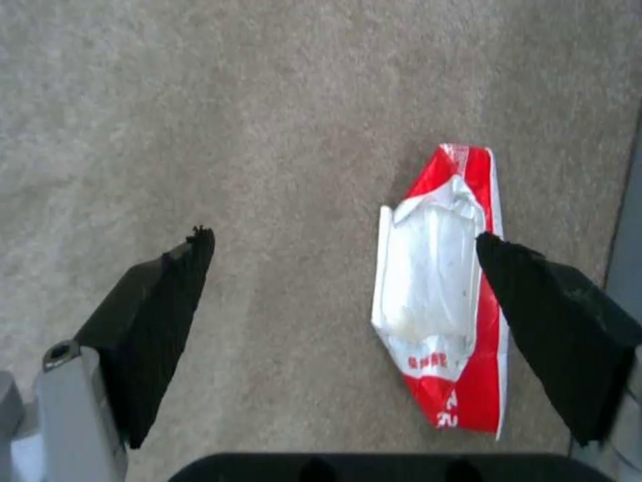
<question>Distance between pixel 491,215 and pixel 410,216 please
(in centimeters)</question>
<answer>~7.0 centimetres</answer>
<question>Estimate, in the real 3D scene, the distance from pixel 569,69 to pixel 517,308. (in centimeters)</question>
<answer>~27.1 centimetres</answer>
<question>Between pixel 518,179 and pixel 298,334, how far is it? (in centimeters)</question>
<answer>~20.6 centimetres</answer>
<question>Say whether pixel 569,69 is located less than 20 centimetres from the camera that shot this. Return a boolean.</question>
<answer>false</answer>
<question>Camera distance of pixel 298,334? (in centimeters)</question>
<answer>~23.9 centimetres</answer>
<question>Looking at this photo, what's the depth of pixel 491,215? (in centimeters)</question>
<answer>~25.1 centimetres</answer>
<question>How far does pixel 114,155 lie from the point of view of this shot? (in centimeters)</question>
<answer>~23.3 centimetres</answer>
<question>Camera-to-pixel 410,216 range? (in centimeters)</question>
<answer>~23.3 centimetres</answer>
